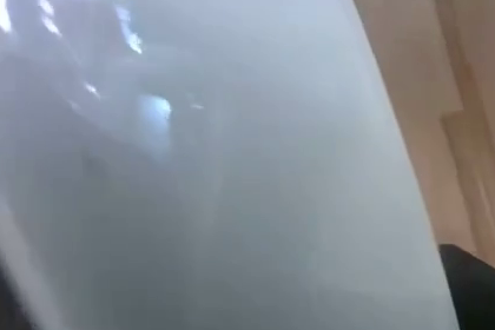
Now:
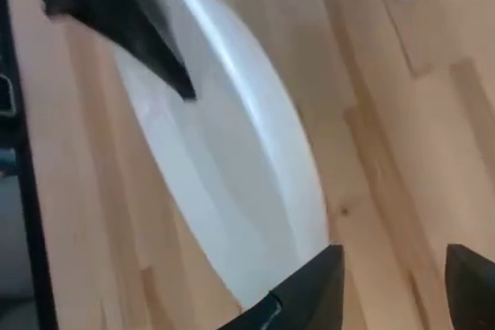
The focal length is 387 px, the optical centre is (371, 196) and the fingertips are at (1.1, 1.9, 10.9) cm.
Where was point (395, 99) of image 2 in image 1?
out of view
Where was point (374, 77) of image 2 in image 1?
[489, 74]
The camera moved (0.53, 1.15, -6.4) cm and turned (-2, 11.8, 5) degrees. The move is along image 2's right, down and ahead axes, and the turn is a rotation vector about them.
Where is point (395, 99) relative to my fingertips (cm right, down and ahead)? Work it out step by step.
In image 1: out of view, so can't triangulate
Depth ≈ 27.7 cm
Right of the camera = (x - centre x) * depth / focal length = (395 - 371) * 27.7 / 387 = 1.7 cm
Down from the camera = (y - centre y) * depth / focal length = (99 - 196) * 27.7 / 387 = -6.9 cm
From the fingertips = (right, down, depth) - fingertips = (1.7, -6.9, 27.7) - (1.1, 1.9, 10.9) = (0.6, -8.8, 16.8) cm
Between the fingers? no
